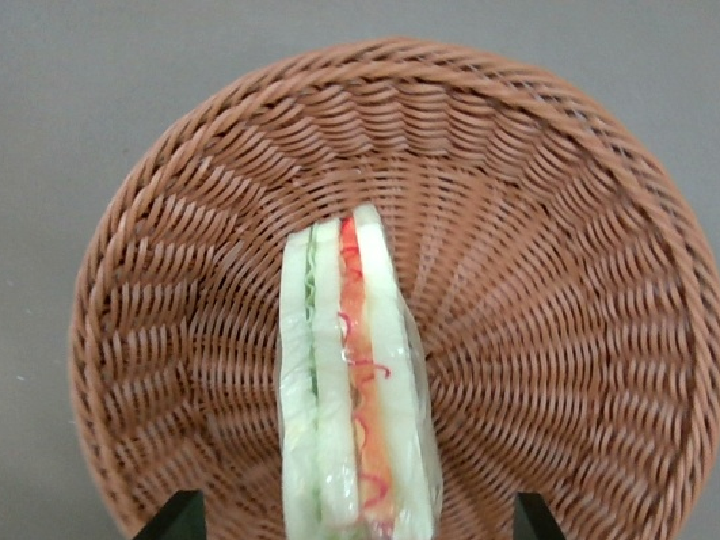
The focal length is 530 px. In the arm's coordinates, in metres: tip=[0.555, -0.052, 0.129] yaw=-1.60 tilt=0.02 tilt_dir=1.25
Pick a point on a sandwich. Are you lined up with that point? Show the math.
Sandwich: pixel (355, 413)
Going straight down, the gripper lands at: (364, 493)
Offset right in the picture: about -0.004 m
Offset up in the picture: about 0.021 m
Picture right, in the arm's axes = (cos(yaw), sin(yaw)) = (cos(-1.60), sin(-1.60)) = (-0.029, -1.000)
Picture up, in the arm's axes = (-sin(yaw), cos(yaw)) = (1.000, -0.029)
Move = offset right * picture right + offset up * picture up = -0.004 * (-0.029, -1.000) + 0.021 * (1.000, -0.029) = (0.021, 0.003) m
New position = tip + move = (0.555, -0.052) + (0.021, 0.003) = (0.576, -0.049) m
Distance to move = sqrt(0.021^2 + 0.003^2) = 0.021 m
Lined up (within 0.02 m)? 0.021 >= 0.02, so no
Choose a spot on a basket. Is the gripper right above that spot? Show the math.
Basket: pixel (575, 341)
Going straight down, the gripper lands at: (364, 493)
Offset right in the picture: about 0.100 m
Offset up in the picture: about 0.030 m
Picture right, in the arm's axes = (cos(yaw), sin(yaw)) = (cos(-1.60), sin(-1.60)) = (-0.029, -1.000)
Picture up, in the arm's axes = (-sin(yaw), cos(yaw)) = (1.000, -0.029)
Move = offset right * picture right + offset up * picture up = 0.100 * (-0.029, -1.000) + 0.030 * (1.000, -0.029) = (0.027, -0.101) m
New position = tip + move = (0.555, -0.052) + (0.027, -0.101) = (0.582, -0.153) m
Distance to move = sqrt(0.027^2 + (-0.101)^2) = 0.105 m
Lined up (within 0.02 m)? 0.105 >= 0.02, so no
